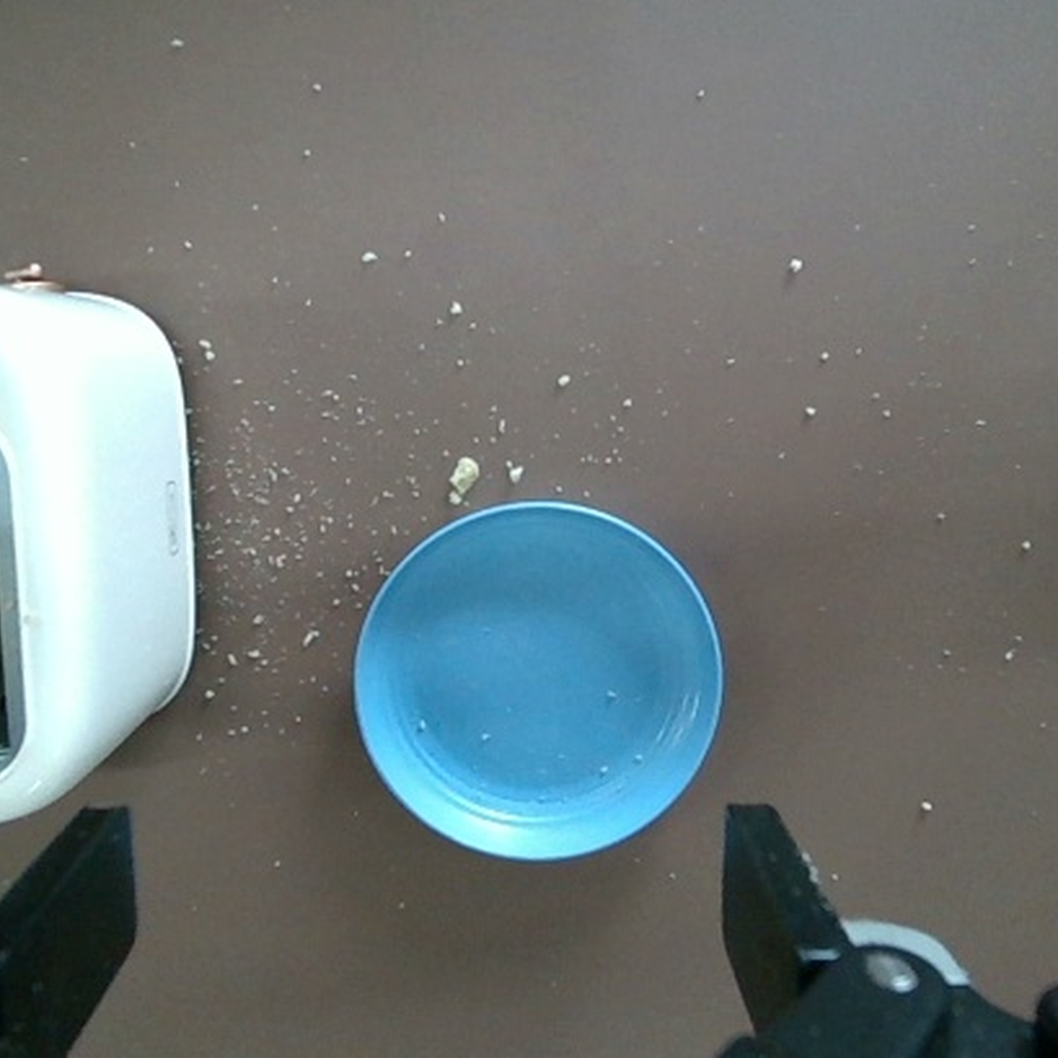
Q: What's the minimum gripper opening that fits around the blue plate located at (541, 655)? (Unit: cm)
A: 19.6cm
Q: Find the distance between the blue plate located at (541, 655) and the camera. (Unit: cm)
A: 55.4cm
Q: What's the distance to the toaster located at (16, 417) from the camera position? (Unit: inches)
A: 15.2in
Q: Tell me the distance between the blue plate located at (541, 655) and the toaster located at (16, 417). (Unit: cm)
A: 29.8cm
